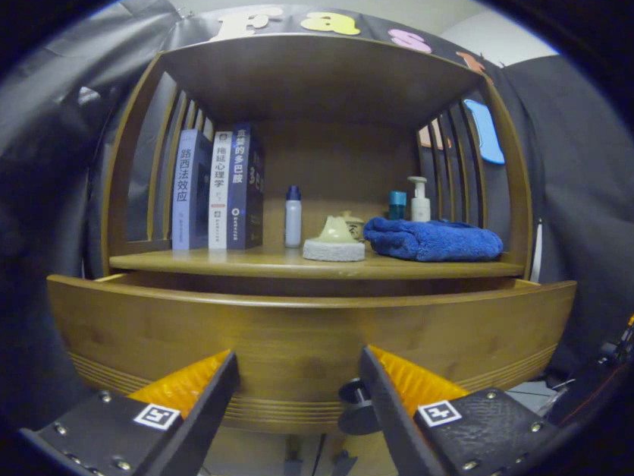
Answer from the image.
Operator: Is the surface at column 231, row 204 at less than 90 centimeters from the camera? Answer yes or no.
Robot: yes
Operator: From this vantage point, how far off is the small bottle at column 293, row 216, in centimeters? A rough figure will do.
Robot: around 48 centimeters
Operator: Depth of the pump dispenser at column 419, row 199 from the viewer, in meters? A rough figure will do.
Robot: around 0.52 meters
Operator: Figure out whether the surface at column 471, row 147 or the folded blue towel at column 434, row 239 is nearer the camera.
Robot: the folded blue towel at column 434, row 239
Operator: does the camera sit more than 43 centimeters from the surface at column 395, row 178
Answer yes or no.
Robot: yes
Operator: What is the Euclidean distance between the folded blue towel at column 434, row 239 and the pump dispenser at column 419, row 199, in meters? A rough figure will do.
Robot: around 0.27 meters
